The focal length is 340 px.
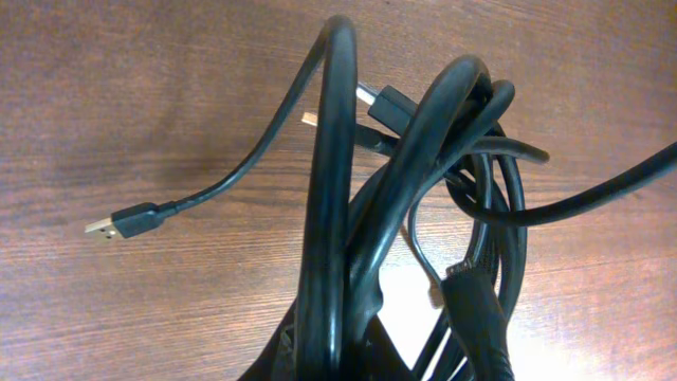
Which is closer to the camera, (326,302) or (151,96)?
(326,302)

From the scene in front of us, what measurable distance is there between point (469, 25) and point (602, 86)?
199 mm

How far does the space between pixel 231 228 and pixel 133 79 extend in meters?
0.11

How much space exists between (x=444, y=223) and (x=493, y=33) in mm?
182

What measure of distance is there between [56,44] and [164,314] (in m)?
0.17

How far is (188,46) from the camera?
0.21 meters

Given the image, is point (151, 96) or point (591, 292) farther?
point (591, 292)

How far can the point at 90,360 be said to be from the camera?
0.647ft

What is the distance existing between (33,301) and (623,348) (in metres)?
0.57

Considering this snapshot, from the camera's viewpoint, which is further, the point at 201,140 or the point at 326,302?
the point at 201,140

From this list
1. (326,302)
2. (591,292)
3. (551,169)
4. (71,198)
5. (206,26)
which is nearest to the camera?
(326,302)

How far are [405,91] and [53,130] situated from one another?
0.772 feet

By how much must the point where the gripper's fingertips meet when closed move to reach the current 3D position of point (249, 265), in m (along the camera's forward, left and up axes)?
(0.137, 0.060, -0.016)

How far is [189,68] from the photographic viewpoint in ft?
0.70

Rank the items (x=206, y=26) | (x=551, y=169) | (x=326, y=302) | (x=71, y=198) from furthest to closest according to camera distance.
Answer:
(x=551, y=169) > (x=206, y=26) > (x=71, y=198) > (x=326, y=302)

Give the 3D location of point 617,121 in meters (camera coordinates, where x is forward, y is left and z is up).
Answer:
(0.394, -0.323, 0.081)

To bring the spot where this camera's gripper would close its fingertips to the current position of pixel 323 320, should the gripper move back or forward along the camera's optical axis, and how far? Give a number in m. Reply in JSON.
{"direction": "back", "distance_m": 0.034}

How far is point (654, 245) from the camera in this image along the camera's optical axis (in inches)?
16.98

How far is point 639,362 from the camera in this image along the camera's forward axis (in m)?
0.42

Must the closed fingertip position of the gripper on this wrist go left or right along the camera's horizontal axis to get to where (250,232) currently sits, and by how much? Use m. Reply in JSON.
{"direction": "left", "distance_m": 0.059}

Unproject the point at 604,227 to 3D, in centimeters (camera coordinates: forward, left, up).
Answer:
(38.8, -30.3, -4.1)

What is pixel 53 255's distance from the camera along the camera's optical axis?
18.9 cm

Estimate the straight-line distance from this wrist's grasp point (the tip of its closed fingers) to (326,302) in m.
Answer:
0.04

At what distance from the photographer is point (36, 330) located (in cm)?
18.7

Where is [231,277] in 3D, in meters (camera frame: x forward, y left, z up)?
(0.227, 0.072, -0.057)

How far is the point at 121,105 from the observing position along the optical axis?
20.1 cm

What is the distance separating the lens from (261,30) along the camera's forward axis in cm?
23.2
